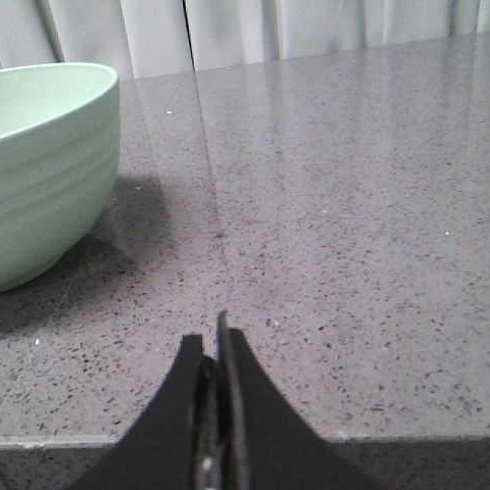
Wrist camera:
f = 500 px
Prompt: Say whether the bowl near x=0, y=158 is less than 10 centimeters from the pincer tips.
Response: No.

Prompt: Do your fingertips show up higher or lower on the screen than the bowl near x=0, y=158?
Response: Lower.

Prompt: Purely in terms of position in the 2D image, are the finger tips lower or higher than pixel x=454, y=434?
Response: Higher.

